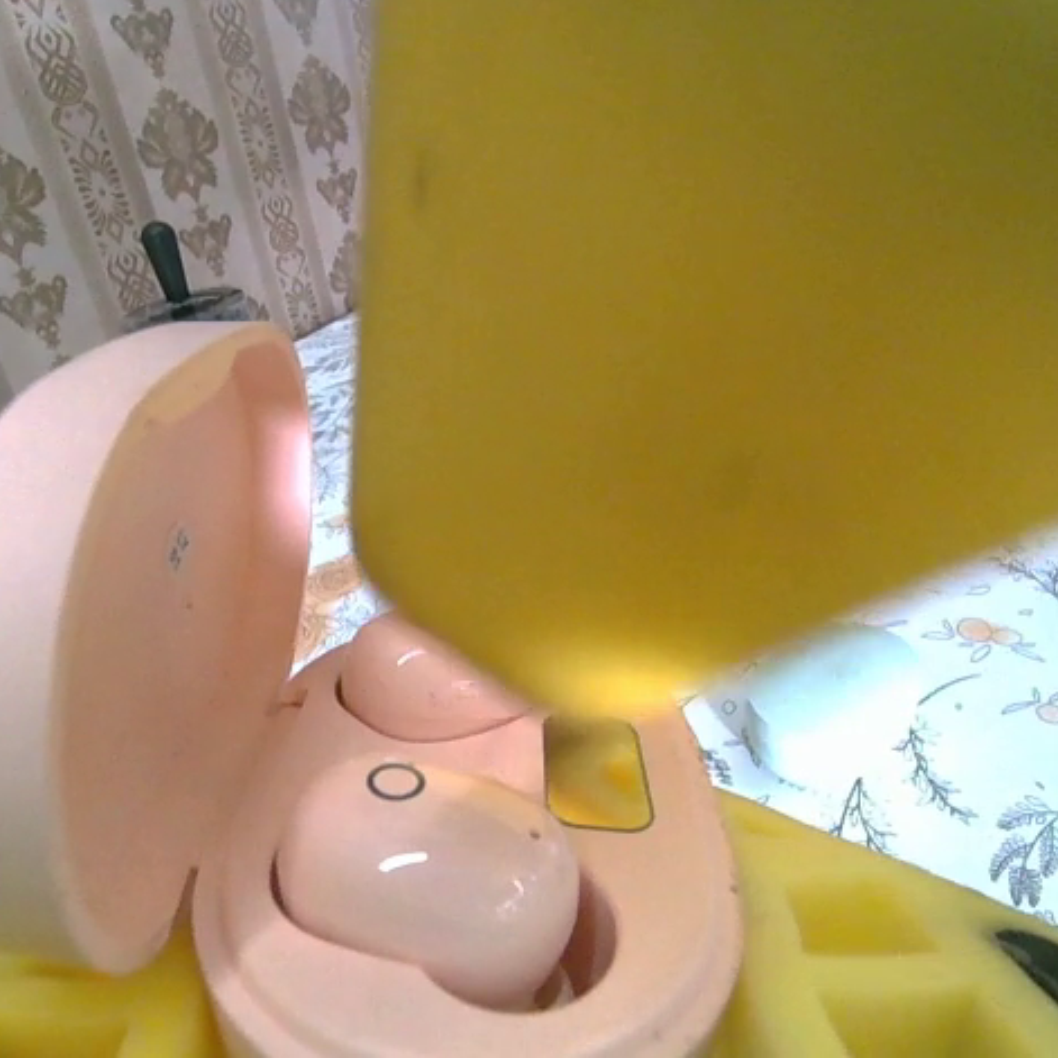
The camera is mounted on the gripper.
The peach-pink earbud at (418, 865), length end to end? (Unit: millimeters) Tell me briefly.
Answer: Best guess, 20 mm.
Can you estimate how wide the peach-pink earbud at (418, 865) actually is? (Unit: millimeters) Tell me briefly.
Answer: Close to 13 mm.
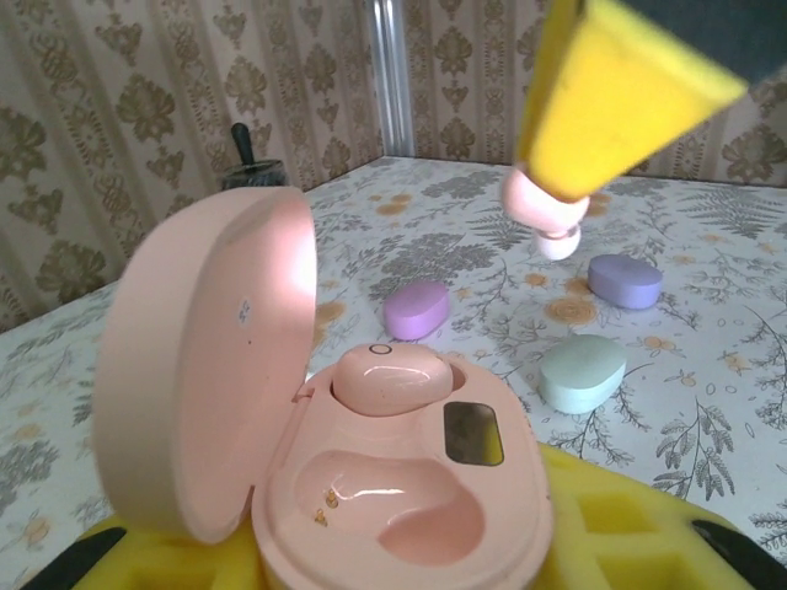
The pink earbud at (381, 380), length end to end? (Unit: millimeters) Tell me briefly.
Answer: Best guess, 21 mm.
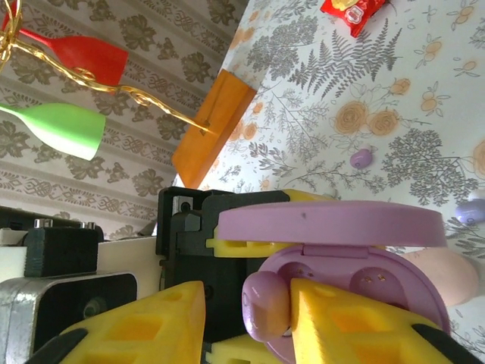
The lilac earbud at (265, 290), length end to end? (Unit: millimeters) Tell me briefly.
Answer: Best guess, 21 mm.
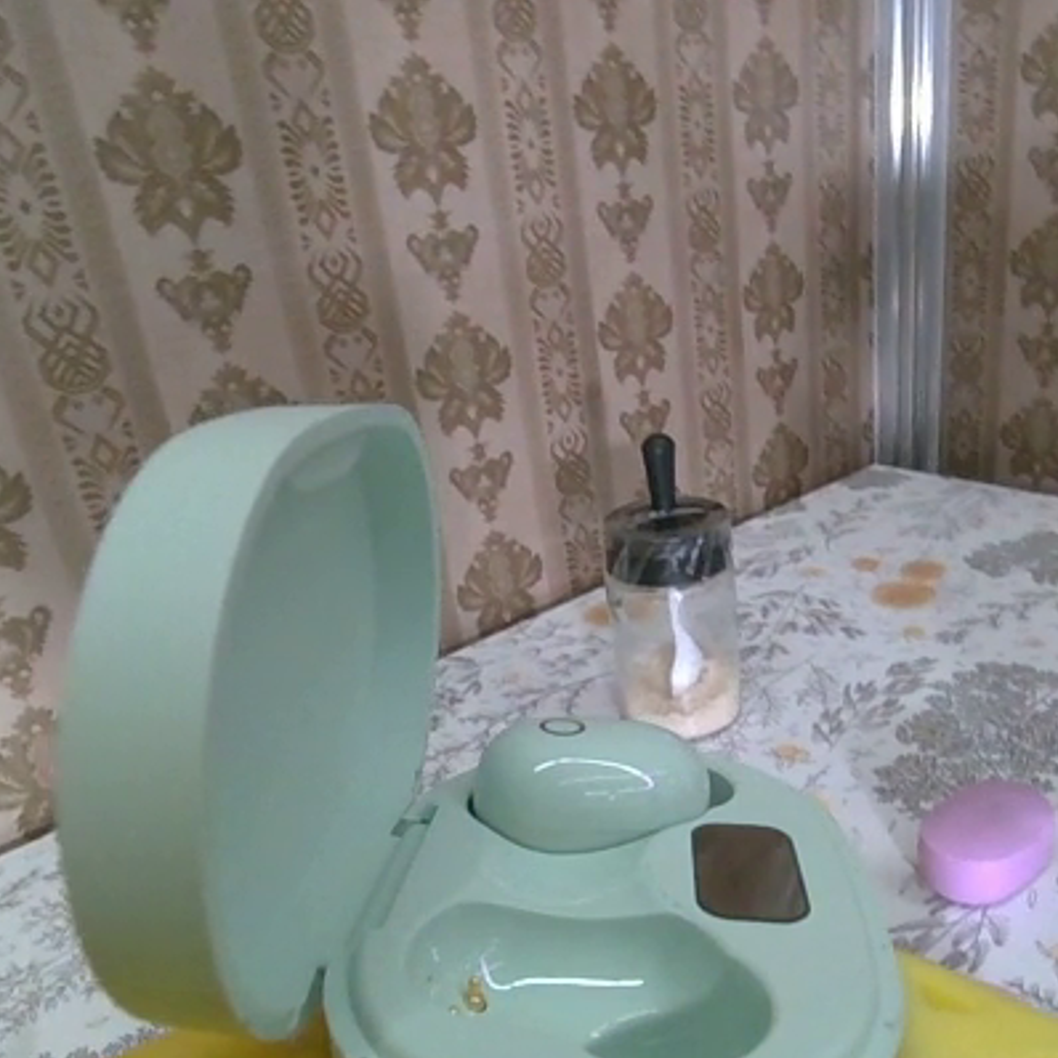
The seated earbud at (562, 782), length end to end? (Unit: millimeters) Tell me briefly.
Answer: Best guess, 21 mm.
